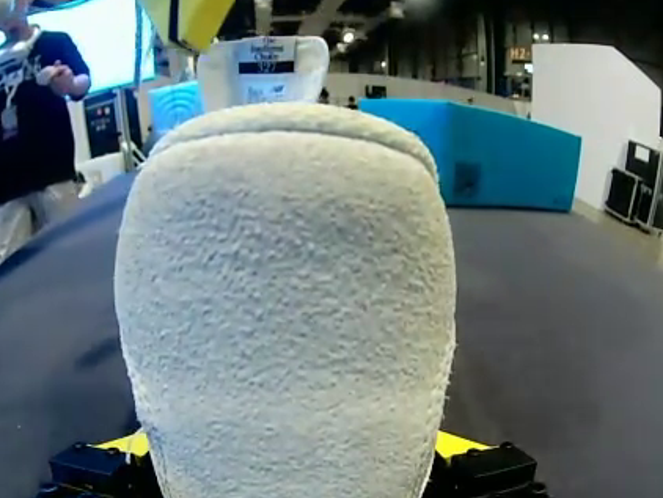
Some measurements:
Question: Which of the surface at (x=536, y=391) and the surface at (x=541, y=431) is the camera farther from?
Answer: surface at (x=536, y=391)

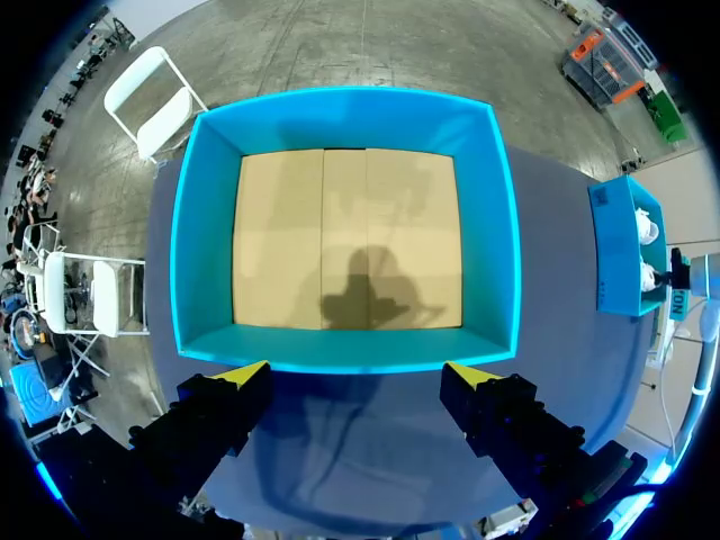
Question: Which of the surface at (x=363, y=343) and the surface at (x=531, y=376) is the camera farther from?
Answer: surface at (x=531, y=376)

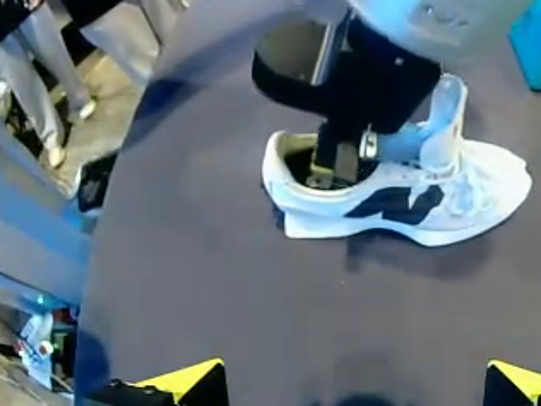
Question: Which of the surface at (x=57, y=125) and the surface at (x=290, y=237) is the camera farther from?
Answer: surface at (x=57, y=125)

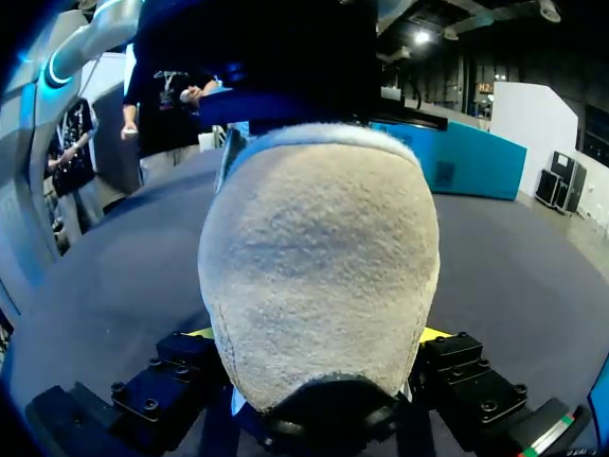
Question: Which of the surface at (x=472, y=92) and the surface at (x=145, y=277) is the camera farther from?
Answer: surface at (x=472, y=92)

